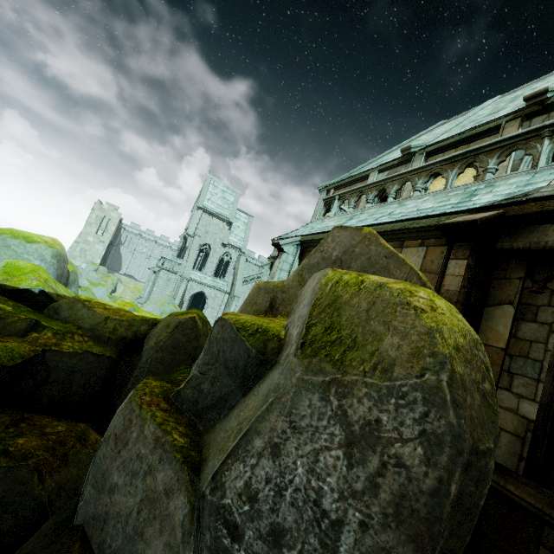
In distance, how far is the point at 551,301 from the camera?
166 inches

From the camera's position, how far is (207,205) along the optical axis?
1532 inches

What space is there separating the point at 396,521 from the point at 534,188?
6.00 meters

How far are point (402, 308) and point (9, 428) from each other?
5973mm

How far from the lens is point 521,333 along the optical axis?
4379mm

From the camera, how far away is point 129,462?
3.01 meters

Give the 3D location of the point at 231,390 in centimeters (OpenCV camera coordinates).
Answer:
(-53, 134, 326)

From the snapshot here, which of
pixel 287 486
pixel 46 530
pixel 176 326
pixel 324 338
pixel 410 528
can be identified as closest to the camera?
pixel 410 528

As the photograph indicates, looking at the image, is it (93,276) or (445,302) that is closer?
(445,302)

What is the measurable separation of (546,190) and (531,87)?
12.3m

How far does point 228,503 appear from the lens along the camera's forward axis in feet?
7.57

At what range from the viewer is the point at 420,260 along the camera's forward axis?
6.36m

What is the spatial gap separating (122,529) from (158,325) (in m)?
4.63

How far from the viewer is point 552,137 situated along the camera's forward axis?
229 inches

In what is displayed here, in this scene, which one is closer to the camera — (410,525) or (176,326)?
(410,525)

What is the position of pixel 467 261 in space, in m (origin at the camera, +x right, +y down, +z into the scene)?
(3.28, -0.26, 4.79)

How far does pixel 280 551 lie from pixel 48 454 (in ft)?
13.4

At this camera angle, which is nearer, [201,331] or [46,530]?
[46,530]

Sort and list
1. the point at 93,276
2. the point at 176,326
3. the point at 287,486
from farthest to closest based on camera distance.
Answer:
the point at 93,276, the point at 176,326, the point at 287,486

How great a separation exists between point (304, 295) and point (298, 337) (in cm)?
126

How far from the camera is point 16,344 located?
16.0 feet

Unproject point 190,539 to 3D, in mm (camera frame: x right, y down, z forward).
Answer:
(-729, 2223, 2344)

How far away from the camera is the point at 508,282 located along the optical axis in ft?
15.5
